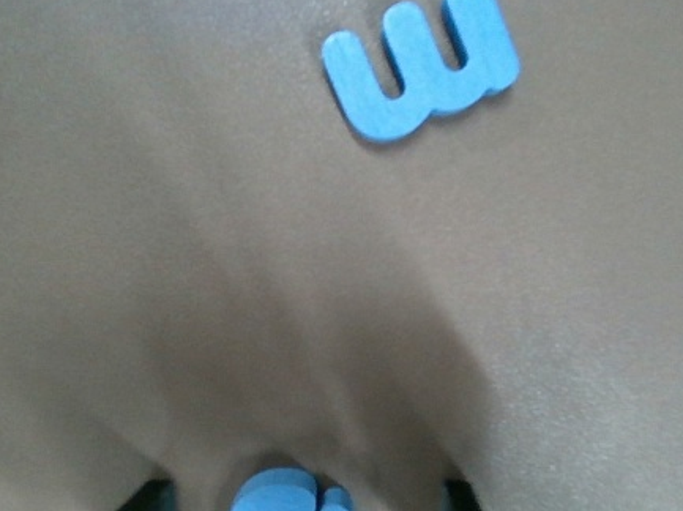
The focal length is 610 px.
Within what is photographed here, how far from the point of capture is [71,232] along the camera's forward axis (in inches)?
5.42

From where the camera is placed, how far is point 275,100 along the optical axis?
0.441 feet

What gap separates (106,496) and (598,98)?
0.484 ft

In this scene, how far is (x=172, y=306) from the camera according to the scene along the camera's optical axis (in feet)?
0.46

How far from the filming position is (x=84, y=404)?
0.14 meters

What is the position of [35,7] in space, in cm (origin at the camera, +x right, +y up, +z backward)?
(-6.4, 5.2, -13.1)

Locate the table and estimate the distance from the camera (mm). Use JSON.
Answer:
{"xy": [623, 300], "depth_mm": 141}

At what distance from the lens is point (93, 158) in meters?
0.14

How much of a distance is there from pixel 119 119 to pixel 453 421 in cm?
10.3

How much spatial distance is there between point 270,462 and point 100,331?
0.05 metres

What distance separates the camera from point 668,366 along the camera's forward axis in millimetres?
144

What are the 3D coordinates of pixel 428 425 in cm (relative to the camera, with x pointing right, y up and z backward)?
(2.1, -4.1, -14.5)

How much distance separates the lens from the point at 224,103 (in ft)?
0.44

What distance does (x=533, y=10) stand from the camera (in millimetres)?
133

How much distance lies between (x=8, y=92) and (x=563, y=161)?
0.12m
